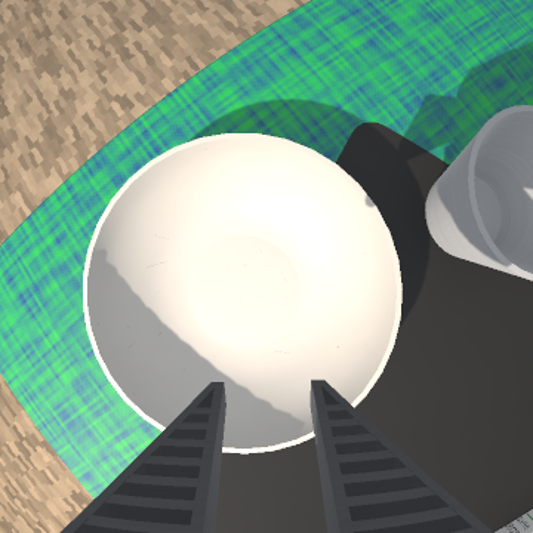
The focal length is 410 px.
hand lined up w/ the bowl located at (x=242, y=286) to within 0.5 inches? no
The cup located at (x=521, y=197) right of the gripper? yes
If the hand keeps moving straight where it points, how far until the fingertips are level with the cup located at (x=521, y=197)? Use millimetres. That'd be 125 millimetres.
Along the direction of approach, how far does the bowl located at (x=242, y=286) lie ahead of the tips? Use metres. Something like 0.136 metres.
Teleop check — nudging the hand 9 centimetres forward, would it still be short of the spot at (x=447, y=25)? yes
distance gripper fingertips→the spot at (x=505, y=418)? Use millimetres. approx 230 millimetres
